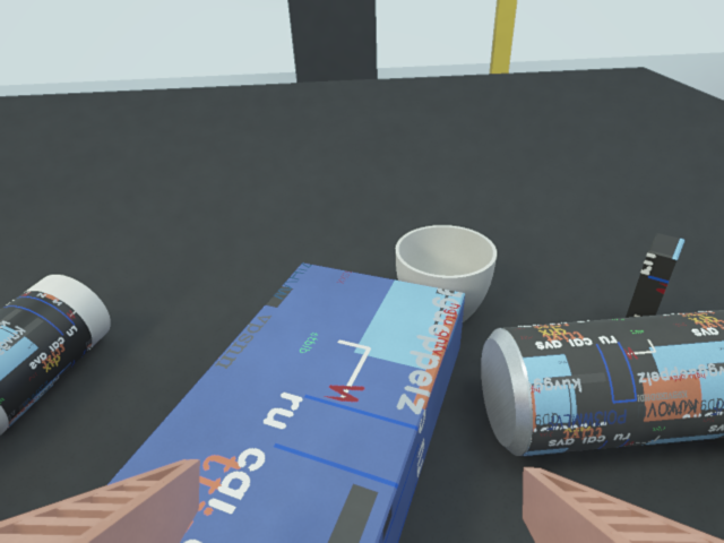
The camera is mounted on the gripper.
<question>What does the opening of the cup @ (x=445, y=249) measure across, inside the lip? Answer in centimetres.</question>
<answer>Roughly 5.3 cm.</answer>
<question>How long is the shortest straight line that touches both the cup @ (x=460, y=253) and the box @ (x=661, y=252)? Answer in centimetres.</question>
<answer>Roughly 7.0 cm.</answer>
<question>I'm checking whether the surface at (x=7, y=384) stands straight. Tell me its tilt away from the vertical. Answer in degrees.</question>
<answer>Roughly 19°.</answer>
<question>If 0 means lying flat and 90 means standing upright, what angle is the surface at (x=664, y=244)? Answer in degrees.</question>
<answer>Roughly 0°.</answer>
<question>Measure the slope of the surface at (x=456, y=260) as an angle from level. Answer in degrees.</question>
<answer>Roughly 77°.</answer>
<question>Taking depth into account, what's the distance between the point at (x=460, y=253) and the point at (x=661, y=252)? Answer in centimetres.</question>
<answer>Roughly 10.8 cm.</answer>
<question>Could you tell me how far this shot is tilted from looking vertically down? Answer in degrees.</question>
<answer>Roughly 56°.</answer>
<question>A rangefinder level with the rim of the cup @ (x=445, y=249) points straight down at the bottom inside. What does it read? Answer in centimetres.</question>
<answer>Roughly 3.7 cm.</answer>
